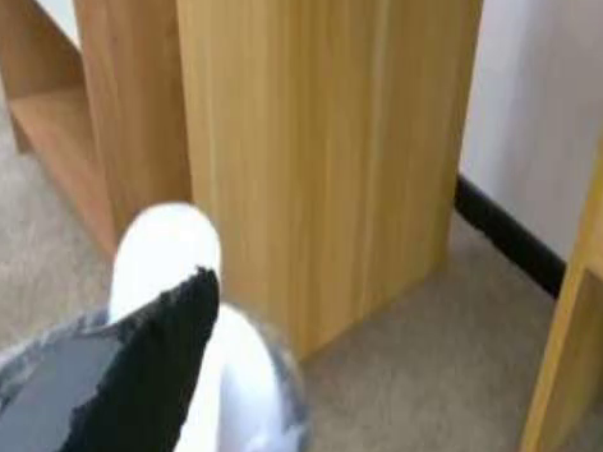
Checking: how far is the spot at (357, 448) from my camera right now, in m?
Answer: 0.692m
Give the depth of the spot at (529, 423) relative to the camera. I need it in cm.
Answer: 60.6cm
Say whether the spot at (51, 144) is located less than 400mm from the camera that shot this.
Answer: no
